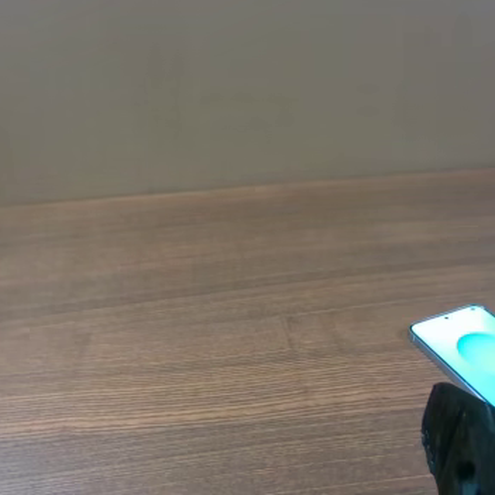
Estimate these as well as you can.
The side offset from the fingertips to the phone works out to 19 centimetres to the right.
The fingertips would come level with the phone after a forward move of 17 centimetres.
